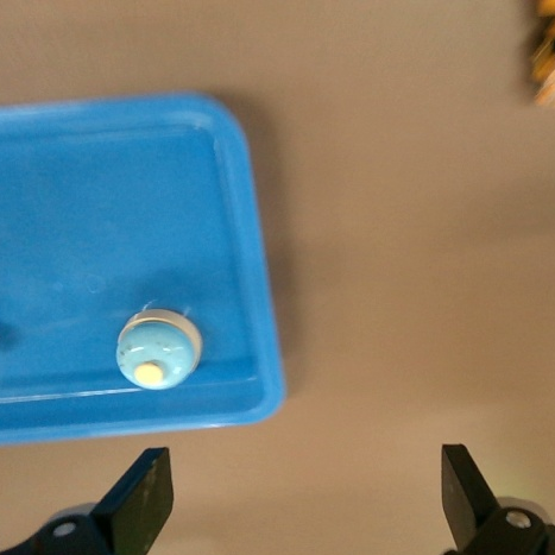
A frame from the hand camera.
TCP approach distance the tray seen at column 102, row 210: 6.9 in
left or right from the gripper to the tray seen at column 102, row 210: left
wrist frame vert delta from the gripper axis to the tray seen at column 102, row 210: up 3.7 in
